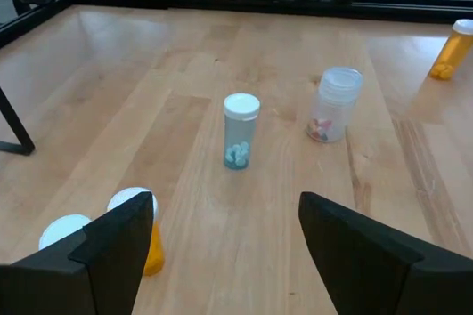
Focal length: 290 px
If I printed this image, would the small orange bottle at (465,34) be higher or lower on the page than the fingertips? higher
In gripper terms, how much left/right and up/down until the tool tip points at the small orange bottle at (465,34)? right 0.270 m, up 0.075 m
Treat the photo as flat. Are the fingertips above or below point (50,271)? above
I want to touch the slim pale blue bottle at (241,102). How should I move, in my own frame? right 0.022 m, up 0.021 m, forward 0.118 m
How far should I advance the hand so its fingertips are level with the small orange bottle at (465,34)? 0.231 m
